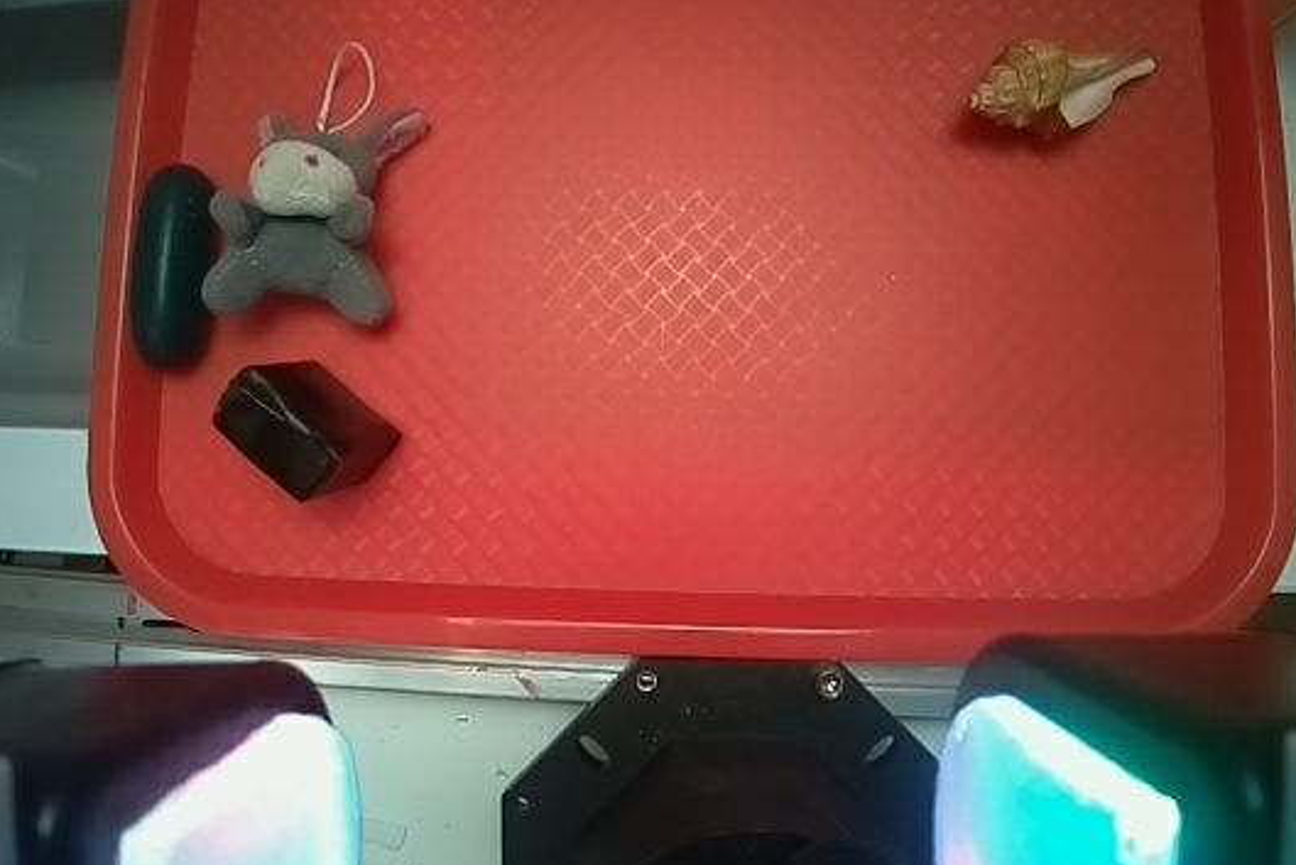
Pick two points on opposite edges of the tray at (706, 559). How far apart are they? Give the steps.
Actual size ≈ 41.0 cm
Edges: (109, 241), (1287, 241)
Apparent size = 1287 - 109 = 1178 px
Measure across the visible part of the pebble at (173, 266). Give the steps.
Actual size ≈ 7.0 cm
Edges: (164, 369), (182, 169)
Apparent size = √((182 - 164)² + (369 - 169)²) = 201 px
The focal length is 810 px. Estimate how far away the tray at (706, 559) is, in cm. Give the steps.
Depth = focal length × actual size / apparent size = 810 × 41.0 / 1178 = 28.2 cm
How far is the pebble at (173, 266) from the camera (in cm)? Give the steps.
Depth = focal length × actual size / apparent size = 810 × 7.0 / 201 = 28.2 cm
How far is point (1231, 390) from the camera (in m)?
0.269
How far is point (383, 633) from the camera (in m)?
0.265
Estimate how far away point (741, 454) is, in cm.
27.5
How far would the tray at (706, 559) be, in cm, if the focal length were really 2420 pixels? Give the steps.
Depth = focal length × actual size / apparent size = 2420 × 41.0 / 1178 = 84.2 cm
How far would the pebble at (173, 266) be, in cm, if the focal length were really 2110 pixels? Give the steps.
Depth = focal length × actual size / apparent size = 2110 × 7.0 / 201 = 73.5 cm
